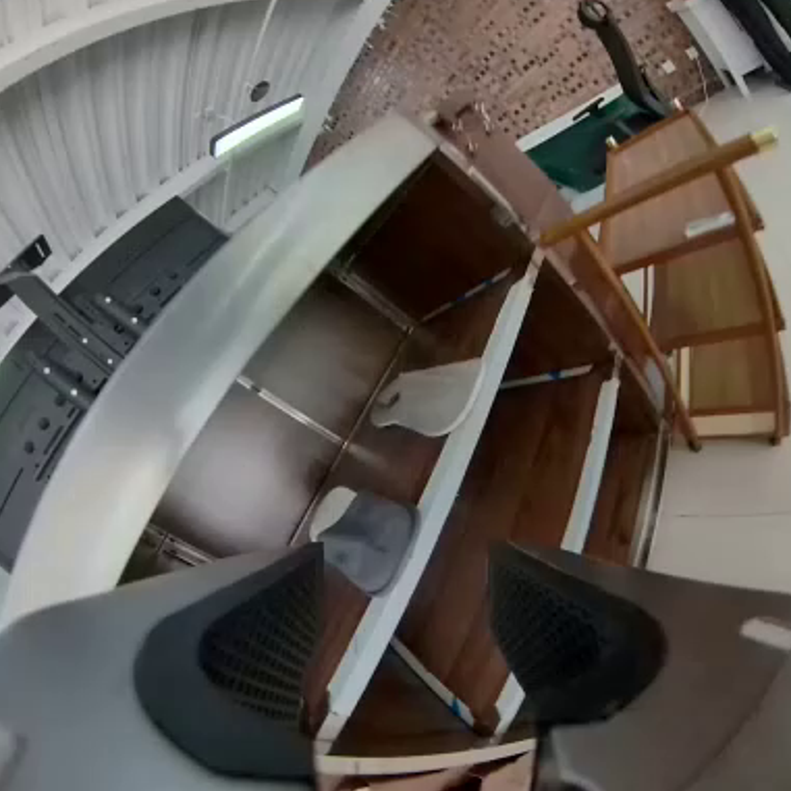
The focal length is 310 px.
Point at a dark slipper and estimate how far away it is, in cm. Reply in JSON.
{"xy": [368, 538], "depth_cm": 31.2}
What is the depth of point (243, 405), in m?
0.61
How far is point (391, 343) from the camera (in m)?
0.80
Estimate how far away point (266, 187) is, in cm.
368.9
